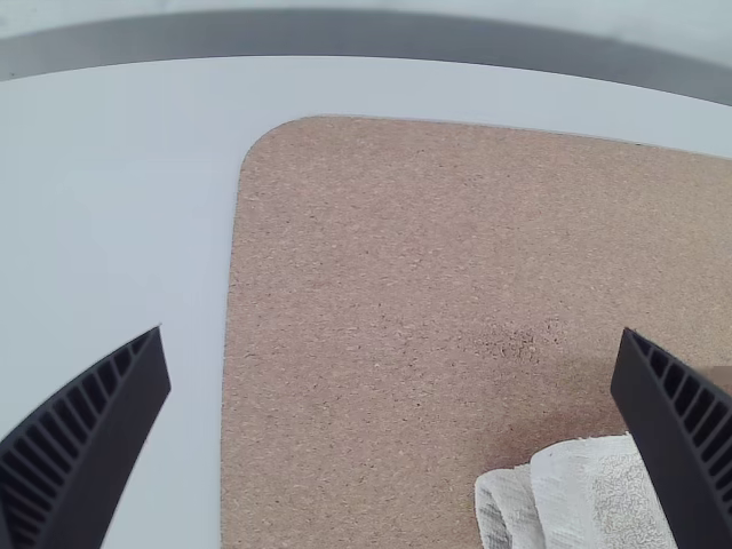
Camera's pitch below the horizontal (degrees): 67
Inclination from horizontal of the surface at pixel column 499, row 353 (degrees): 1
